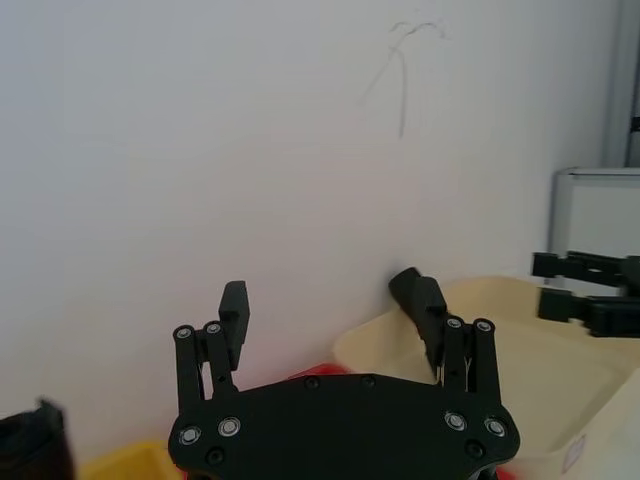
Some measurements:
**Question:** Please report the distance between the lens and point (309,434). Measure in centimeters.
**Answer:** approximately 10.8 cm

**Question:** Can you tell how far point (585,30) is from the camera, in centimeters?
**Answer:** approximately 76.8 cm

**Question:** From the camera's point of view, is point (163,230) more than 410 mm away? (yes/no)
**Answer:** no

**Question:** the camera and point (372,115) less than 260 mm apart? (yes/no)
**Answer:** no

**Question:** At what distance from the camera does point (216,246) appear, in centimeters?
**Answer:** approximately 35.7 cm

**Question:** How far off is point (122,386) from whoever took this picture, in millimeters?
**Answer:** approximately 323 mm

